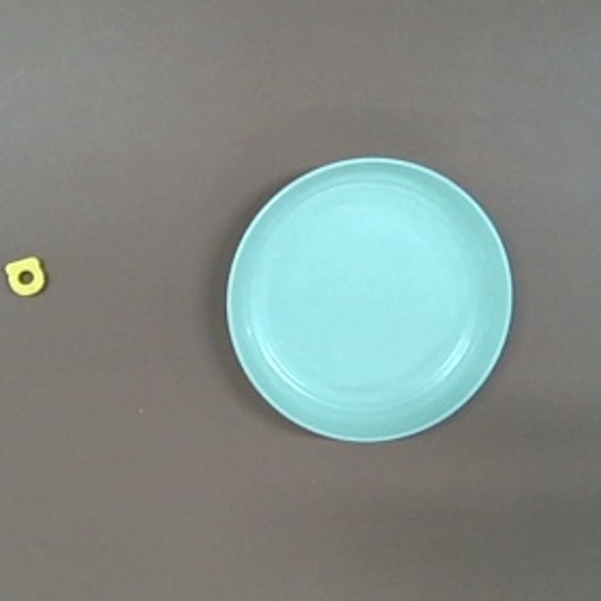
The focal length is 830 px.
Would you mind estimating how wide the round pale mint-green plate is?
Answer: I'd estimate 19.6cm.
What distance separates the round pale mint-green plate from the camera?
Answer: Depth: 58.9cm.
